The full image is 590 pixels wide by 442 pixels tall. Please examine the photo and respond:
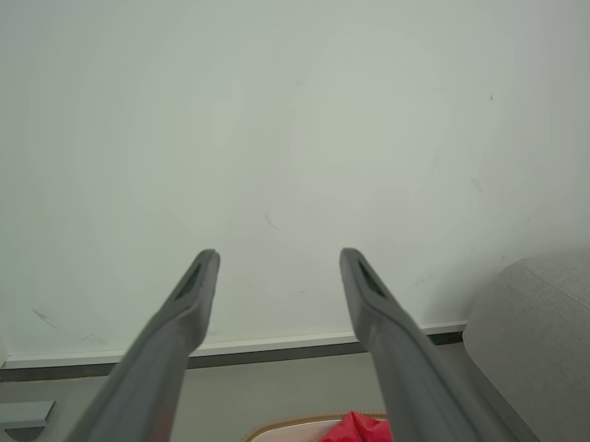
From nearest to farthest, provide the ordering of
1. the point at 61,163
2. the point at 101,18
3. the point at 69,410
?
1. the point at 101,18
2. the point at 61,163
3. the point at 69,410

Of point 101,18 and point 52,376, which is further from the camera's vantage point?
point 52,376

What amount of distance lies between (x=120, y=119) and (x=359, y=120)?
397 millimetres

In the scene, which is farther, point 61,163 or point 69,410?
point 69,410

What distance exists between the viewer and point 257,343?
0.68m

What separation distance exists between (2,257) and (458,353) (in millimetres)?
1037

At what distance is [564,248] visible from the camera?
760 mm

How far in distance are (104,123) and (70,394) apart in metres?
0.58

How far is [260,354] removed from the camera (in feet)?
2.30

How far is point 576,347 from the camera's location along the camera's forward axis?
439 millimetres

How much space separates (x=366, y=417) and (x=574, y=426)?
29.9 centimetres

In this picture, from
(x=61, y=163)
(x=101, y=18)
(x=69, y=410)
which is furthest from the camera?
(x=69, y=410)

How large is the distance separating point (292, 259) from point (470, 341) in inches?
16.17

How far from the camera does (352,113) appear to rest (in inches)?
20.93

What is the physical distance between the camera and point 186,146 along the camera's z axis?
0.49 meters

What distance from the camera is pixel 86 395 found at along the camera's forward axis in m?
0.58

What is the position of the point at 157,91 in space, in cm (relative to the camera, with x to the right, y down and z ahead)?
(-21.5, -20.3, 45.7)

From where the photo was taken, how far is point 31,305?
1.776 ft

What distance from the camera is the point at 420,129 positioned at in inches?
22.33

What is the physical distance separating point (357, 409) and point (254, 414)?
216 millimetres

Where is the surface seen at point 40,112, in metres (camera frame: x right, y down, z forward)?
(-0.394, -0.171, 0.431)

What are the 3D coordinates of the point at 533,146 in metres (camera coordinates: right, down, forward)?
(0.478, -0.150, 0.628)

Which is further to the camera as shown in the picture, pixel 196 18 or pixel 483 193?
pixel 483 193
